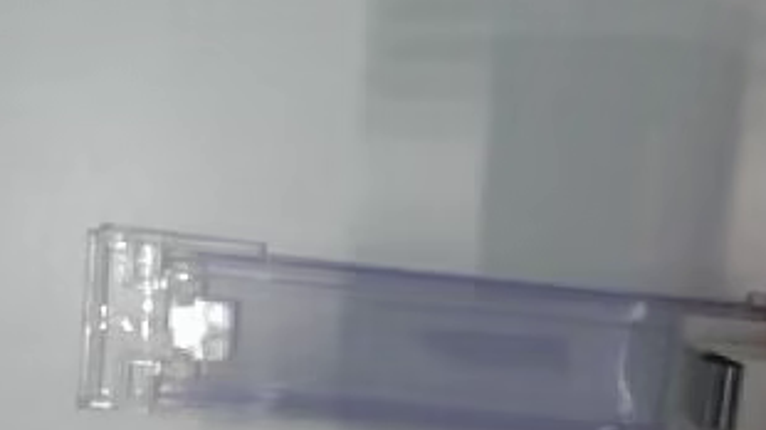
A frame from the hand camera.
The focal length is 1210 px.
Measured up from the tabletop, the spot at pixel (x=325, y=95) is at 0 mm.
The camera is 259 mm above the tabletop.
